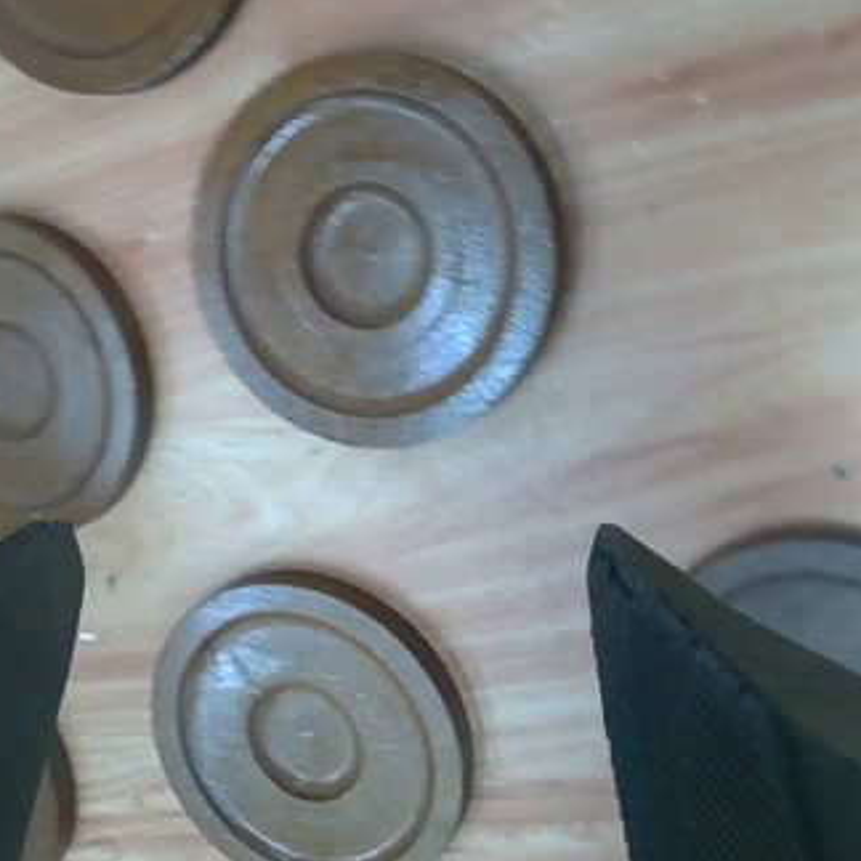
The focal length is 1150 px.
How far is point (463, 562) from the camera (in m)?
0.336
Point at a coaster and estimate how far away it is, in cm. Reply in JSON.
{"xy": [373, 251], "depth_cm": 31.8}
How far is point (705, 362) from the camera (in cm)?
29.6
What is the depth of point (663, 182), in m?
0.291
